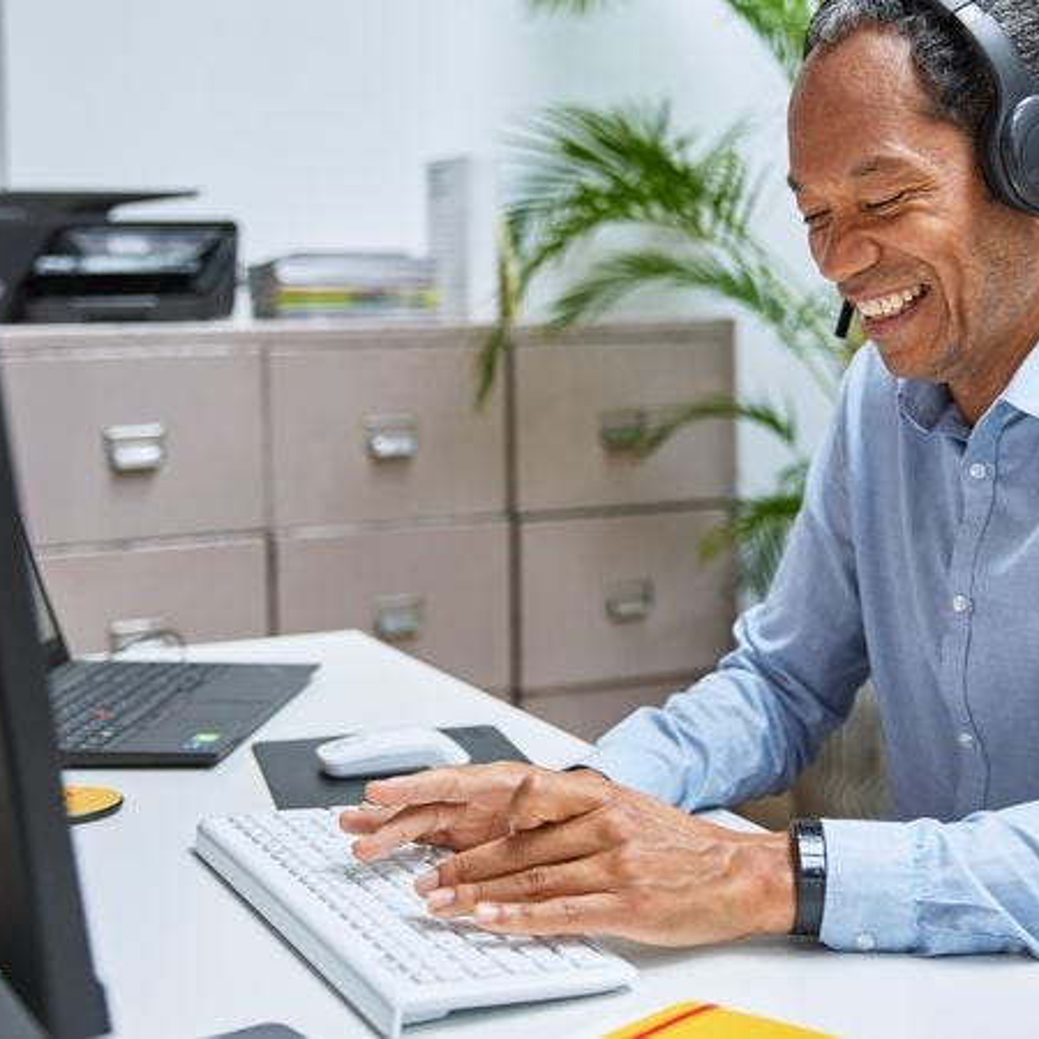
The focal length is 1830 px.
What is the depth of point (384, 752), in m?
1.428
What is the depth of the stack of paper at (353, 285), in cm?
313.5
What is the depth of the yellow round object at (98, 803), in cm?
136.7
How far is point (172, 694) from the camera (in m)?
1.646
